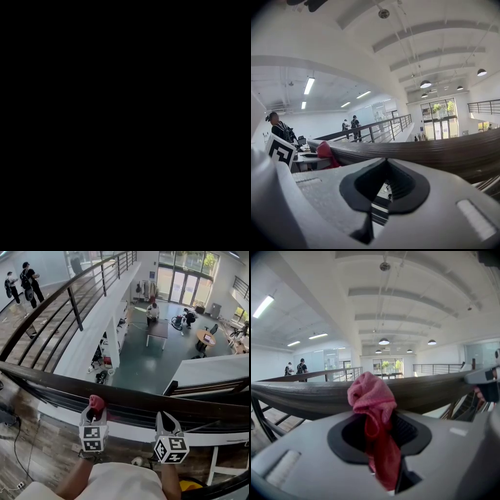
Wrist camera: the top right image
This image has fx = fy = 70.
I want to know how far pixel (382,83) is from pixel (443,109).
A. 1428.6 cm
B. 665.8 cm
B
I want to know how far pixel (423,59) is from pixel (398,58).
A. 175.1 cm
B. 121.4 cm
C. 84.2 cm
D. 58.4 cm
B
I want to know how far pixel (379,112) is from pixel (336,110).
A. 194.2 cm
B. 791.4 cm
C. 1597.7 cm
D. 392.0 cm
D
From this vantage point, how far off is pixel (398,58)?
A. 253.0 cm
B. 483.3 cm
A
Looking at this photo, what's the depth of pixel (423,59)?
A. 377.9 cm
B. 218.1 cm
B
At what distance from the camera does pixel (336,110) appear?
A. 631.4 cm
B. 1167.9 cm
A
